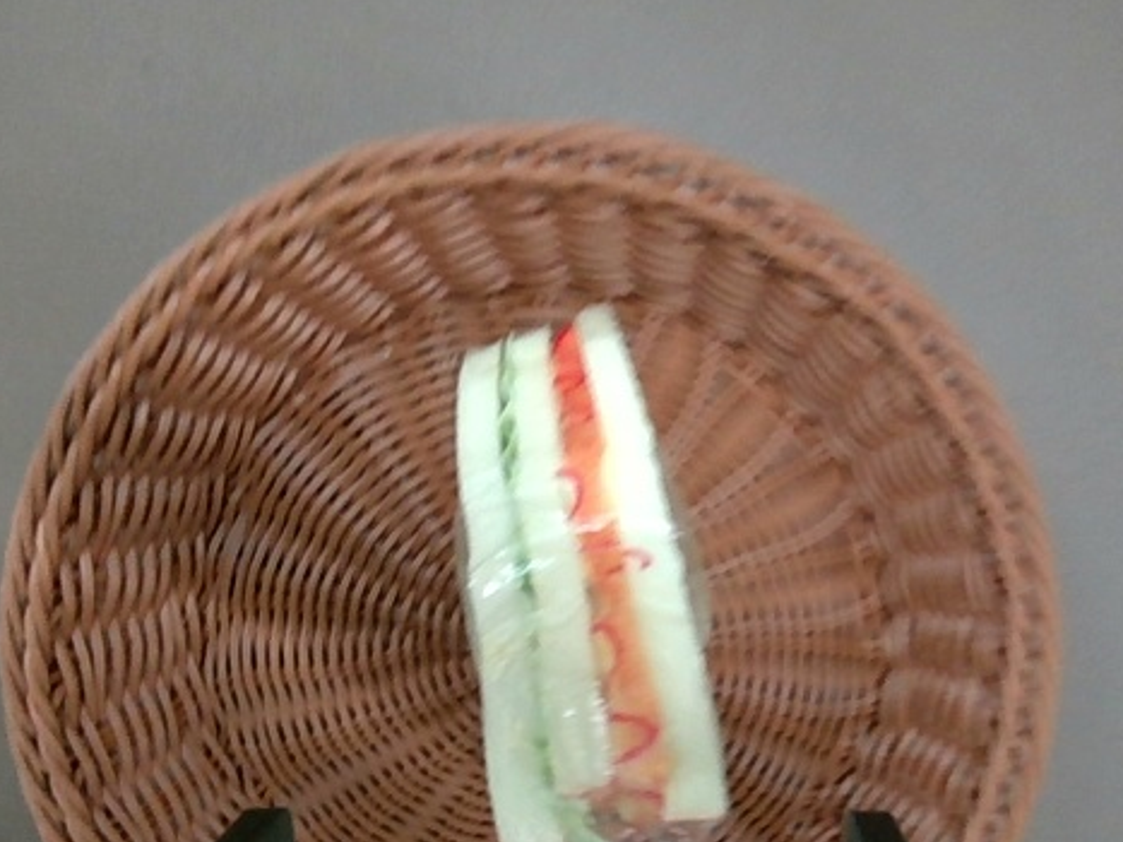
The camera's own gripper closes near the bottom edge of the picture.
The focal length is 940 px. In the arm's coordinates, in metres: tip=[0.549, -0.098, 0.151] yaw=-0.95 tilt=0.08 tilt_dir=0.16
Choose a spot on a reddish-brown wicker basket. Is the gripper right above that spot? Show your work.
Reddish-brown wicker basket: pixel (232, 617)
Spot straight below the gripper: (581, 772)
Offset right in the picture ≈ -0.115 m
Offset up in the picture ≈ 0.013 m
Picture right, in the arm's axes = (cos(yaw), sin(yaw)) = (cos(-0.95), sin(-0.95)) = (0.582, -0.813)
Picture up, in the arm's axes = (-sin(yaw), cos(yaw)) = (0.813, 0.582)
Move = offset right × picture right + offset up × picture up = -0.115 × (0.582, -0.813) + 0.013 × (0.813, 0.582) = (-0.056, 0.101) m
Target = tip + move = (0.549, -0.098) + (-0.056, 0.101) = (0.493, 0.003) m
Length of the move = √((-0.056)² + 0.101²) = 0.115 m
Lined up (within 0.02 m)? 0.115 ≥ 0.02, so no
